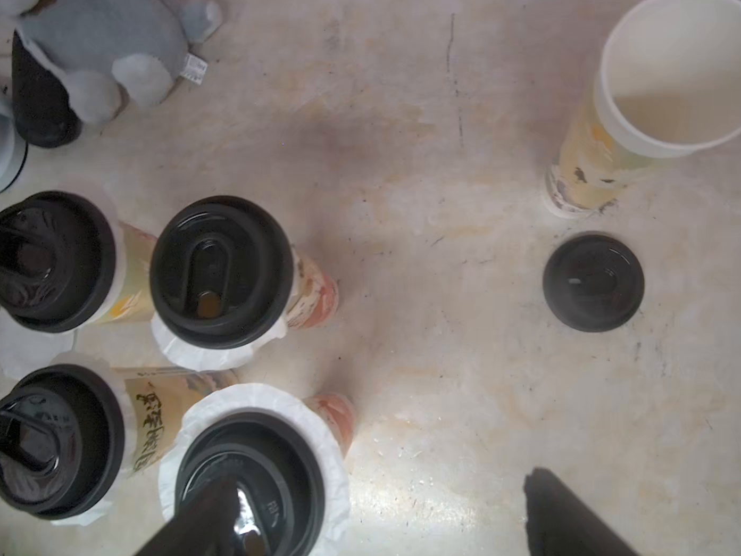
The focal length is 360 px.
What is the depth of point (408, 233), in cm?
38.7
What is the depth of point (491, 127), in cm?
38.4
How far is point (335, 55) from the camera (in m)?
0.417
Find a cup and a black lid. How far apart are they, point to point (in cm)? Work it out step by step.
Cup: at (687, 76), depth ~ 20.7 cm
Black lid: at (222, 251), depth ~ 21.3 cm
Gap in the image plane ~ 28.8 cm
Depth gap = 21.3 - 20.7 = 0.6 cm
Total distance = sqrt(gap in the image plane**2 + depth gap**2) = sqrt(28.8**2 + 0.6**2) = 28.8 cm
